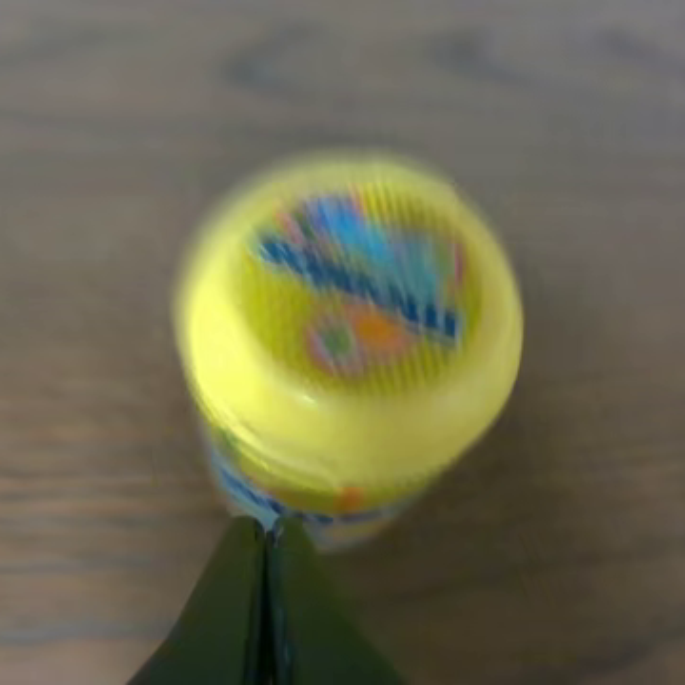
How much must you move, and which ways, to put your fingers on the container at [351, 305], in cm? Use signs: + is right and up and forward.
+1.3, +3.7, +1.5
